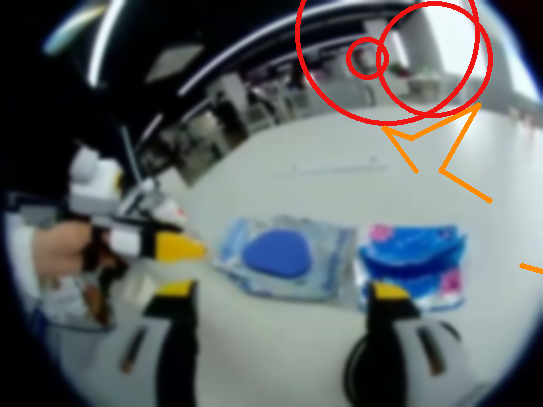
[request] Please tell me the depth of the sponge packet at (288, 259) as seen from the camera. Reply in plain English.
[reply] 22.9 centimetres or so.
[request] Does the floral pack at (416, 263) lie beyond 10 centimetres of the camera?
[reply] Yes.
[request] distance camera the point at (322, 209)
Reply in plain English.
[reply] Its depth is about 29.6 centimetres.
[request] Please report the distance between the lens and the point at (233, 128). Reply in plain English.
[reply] Looks like 333.4 centimetres.
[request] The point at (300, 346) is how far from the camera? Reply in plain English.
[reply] Depth: 14.1 centimetres.
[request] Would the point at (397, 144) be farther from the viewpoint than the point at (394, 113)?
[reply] No.
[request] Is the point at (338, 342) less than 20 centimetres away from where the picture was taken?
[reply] Yes.
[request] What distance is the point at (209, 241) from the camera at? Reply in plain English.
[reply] 35.2 centimetres from the camera.
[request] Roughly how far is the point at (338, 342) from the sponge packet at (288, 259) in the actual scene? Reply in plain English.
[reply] Around 12.7 centimetres, point to point.
